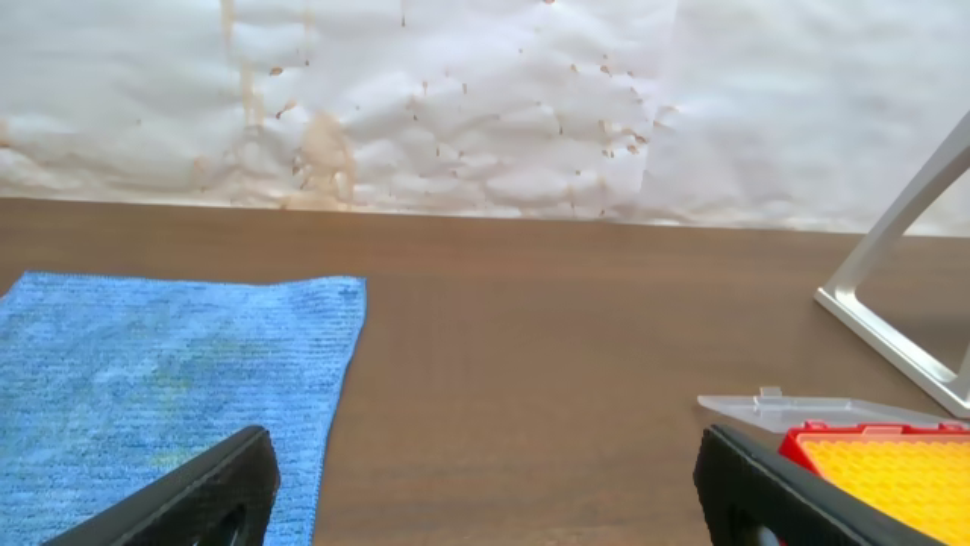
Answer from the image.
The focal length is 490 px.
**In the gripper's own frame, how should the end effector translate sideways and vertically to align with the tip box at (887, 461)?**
20.4 centimetres to the right, 12.2 centimetres down

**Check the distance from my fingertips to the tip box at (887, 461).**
26.8 centimetres

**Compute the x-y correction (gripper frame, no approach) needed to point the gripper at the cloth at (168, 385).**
21.8 centimetres to the left, 13.9 centimetres down

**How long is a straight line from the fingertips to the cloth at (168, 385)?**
31.3 centimetres

